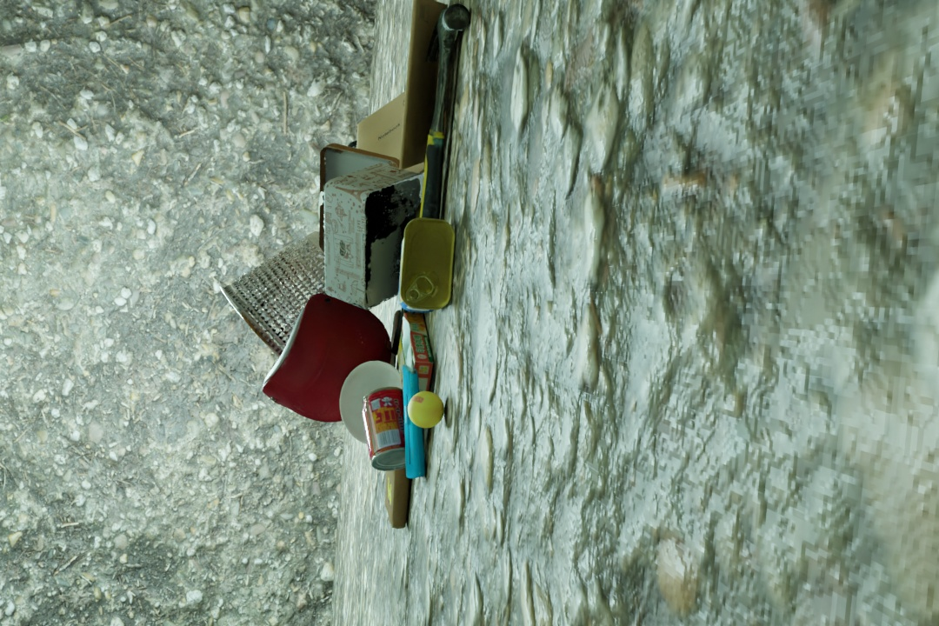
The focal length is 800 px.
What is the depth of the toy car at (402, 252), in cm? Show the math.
Opposite edges: (403, 236), (418, 311)
True size ≈ 10.2 cm
Size in the image = sqrt((418 - 403)^2 + (311 - 236)^2) = 76 px
Distance from the camera = focal length * true size / size in the image = 800 * 10.2 / 76 = 107.4 cm
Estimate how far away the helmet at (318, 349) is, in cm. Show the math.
Opposite edges: (361, 308), (303, 416)
True size ≈ 19.4 cm
Size in the image = sqrt((361 - 303)^2 + (416 - 308)^2) = 123 px
Distance from the camera = focal length * true size / size in the image = 800 * 19.4 / 123 = 126.2 cm
